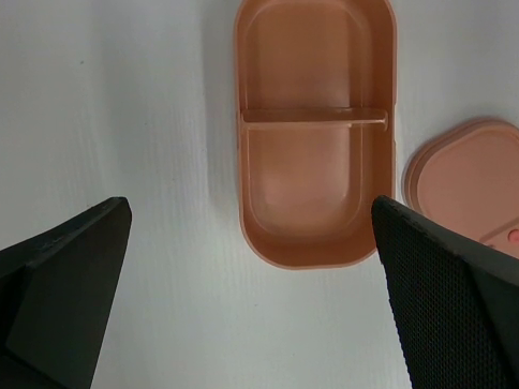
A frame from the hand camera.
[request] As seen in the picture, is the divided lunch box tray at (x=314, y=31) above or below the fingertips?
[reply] Above.
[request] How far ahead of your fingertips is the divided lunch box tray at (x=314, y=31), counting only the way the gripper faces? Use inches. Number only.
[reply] 6.8
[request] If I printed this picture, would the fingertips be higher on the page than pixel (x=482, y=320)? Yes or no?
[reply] Yes.
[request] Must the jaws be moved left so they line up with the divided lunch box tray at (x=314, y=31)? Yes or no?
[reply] No.
